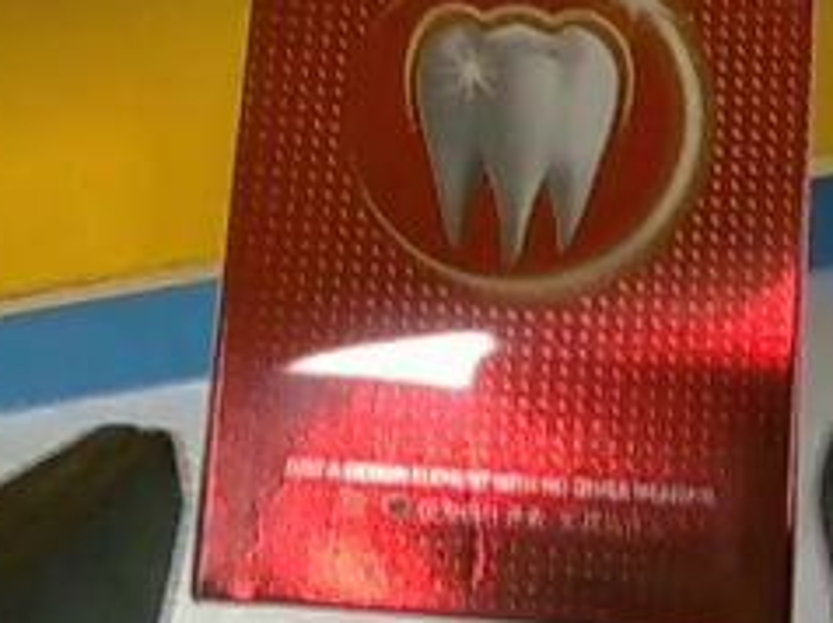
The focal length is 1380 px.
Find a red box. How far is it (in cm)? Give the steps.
Pixel: (512, 288)
Edges: (246, 83), (805, 123)
Apparent size = sqrt((805 - 246)^2 + (123 - 83)^2) = 560 px
Real size ≈ 5.3 cm
Depth = focal length * real size / apparent size = 1380 * 5.3 / 560 = 13.1 cm
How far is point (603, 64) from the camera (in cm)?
13.2
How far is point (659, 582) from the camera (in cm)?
12.4
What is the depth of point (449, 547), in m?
0.126
